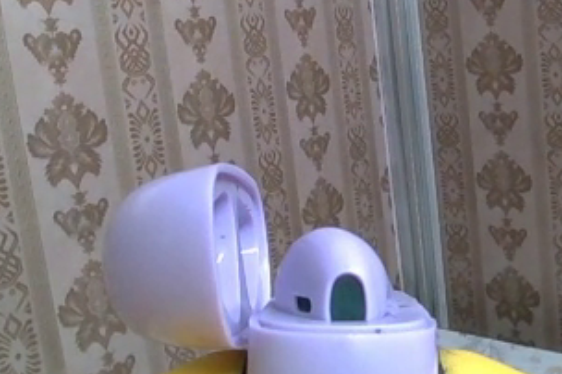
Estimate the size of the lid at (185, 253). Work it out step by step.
True size ≈ 1.9 cm
Edge pixels: (177, 174), (196, 347)
Size in pixels = √((196 − 177)² + (347 − 174)²) = 174 px
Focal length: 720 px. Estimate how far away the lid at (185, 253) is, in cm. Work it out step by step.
Depth = focal length × true size / size in pixels = 720 × 1.9 / 174 = 7.9 cm
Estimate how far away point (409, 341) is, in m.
0.070
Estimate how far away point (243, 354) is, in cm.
8.5
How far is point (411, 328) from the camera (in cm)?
7.1
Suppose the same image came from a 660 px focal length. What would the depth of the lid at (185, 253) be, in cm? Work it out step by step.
Depth = focal length × true size / size in pixels = 660 × 1.9 / 174 = 7.2 cm
